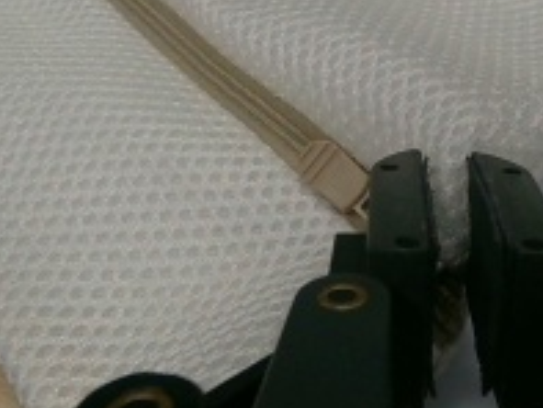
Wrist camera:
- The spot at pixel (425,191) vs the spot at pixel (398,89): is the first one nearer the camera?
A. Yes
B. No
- A
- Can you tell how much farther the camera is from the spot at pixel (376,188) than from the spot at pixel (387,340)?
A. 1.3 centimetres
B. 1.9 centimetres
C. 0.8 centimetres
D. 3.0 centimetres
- D
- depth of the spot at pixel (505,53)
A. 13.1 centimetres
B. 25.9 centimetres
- A
